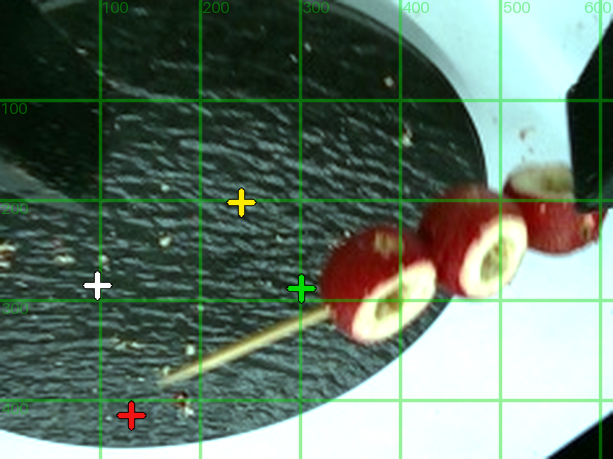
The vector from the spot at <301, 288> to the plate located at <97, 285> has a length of 0.077 m.
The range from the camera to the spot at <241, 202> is 0.207 m.
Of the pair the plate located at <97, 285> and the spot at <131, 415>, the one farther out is the spot at <131, 415>.
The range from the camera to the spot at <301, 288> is 0.243 m.
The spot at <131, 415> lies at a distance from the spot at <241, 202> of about 0.113 m.
